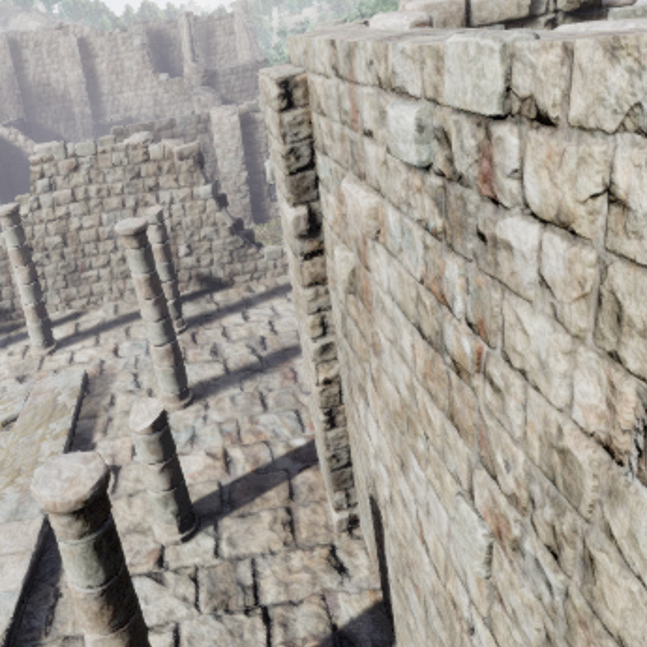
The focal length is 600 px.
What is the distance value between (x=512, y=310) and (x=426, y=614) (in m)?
3.79

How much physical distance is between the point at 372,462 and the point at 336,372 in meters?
1.51

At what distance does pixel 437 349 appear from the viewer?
14.1 feet

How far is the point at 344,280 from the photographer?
6.10 m

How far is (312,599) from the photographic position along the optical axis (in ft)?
27.6

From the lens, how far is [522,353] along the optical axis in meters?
3.21

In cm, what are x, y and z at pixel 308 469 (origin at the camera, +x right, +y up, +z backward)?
(-33, -243, -1055)

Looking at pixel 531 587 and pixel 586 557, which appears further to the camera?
pixel 531 587

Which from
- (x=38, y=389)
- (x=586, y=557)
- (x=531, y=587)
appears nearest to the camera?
(x=586, y=557)

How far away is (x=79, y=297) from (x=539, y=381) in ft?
53.3

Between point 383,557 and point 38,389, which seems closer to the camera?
point 383,557

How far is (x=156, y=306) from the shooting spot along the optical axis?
1123cm

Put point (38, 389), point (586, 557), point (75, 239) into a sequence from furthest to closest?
1. point (75, 239)
2. point (38, 389)
3. point (586, 557)

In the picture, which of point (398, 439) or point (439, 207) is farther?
point (398, 439)

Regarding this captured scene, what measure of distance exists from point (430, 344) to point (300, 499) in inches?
245

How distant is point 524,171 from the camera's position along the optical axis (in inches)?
112

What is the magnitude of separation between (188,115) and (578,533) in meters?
27.0

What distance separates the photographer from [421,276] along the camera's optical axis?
171 inches

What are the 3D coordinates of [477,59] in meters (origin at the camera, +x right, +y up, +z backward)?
(0.70, 1.25, -2.88)

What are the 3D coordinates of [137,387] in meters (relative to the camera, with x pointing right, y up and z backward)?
(-4.17, -1.41, -13.07)

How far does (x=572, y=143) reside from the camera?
2.47 meters

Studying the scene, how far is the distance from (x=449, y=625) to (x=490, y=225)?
353 cm

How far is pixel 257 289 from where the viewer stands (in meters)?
17.6
